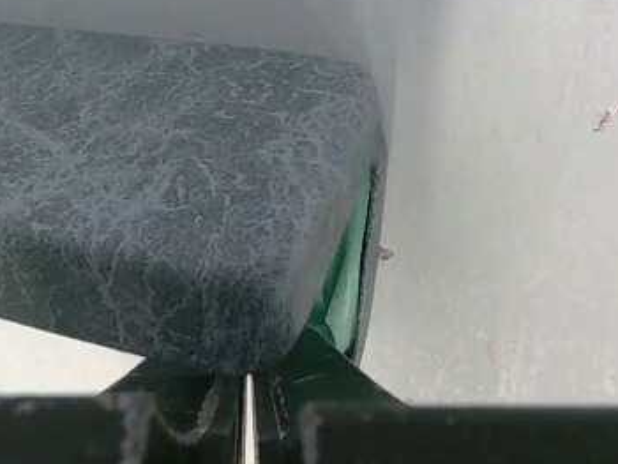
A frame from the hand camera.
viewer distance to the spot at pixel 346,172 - 112 millimetres
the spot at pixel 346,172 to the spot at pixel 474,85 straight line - 48 millimetres
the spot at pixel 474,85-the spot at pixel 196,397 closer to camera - The spot at pixel 196,397
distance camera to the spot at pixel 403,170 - 159 millimetres
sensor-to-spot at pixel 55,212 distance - 94 millimetres
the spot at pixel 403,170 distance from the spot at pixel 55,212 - 87 millimetres
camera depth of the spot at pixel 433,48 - 143 millimetres
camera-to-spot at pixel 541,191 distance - 153 millimetres
